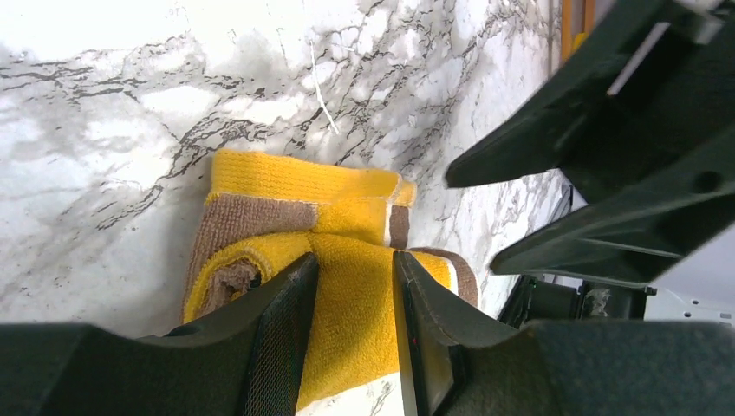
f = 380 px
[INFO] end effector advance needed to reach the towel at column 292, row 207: 1.0 centimeters
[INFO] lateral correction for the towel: Left
